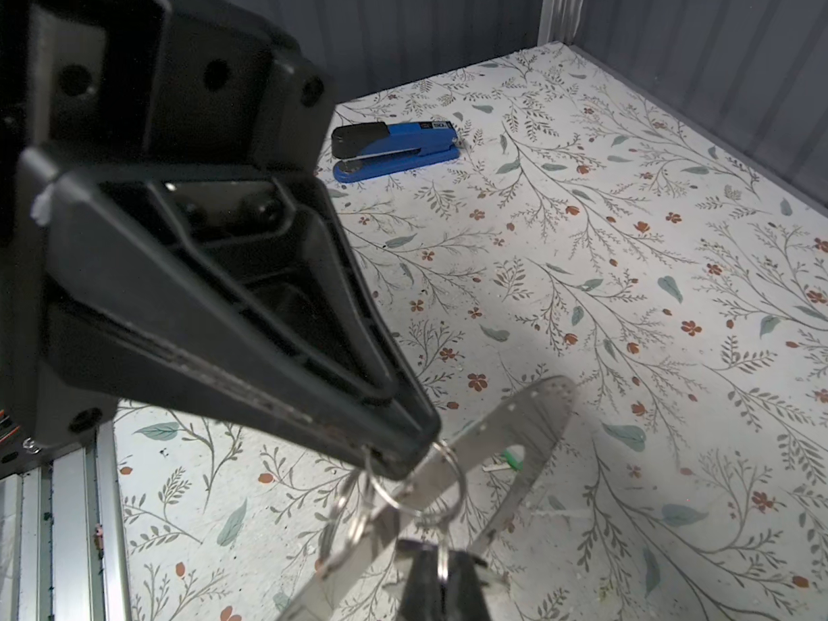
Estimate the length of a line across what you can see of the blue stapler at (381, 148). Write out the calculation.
Actual span ≈ 14.4 cm
Opposite edges: (334, 155), (456, 138)
Apparent span = sqrt((456 - 334)^2 + (155 - 138)^2) = 123 px
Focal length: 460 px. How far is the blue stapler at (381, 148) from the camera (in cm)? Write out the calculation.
Depth = focal length * actual span / apparent span = 460 * 14.4 / 123 = 53.9 cm
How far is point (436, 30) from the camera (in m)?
0.690
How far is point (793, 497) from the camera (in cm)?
32.1
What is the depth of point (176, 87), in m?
0.097
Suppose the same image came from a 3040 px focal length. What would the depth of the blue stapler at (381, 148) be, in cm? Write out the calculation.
Depth = focal length * actual span / apparent span = 3040 * 14.4 / 123 = 355.9 cm
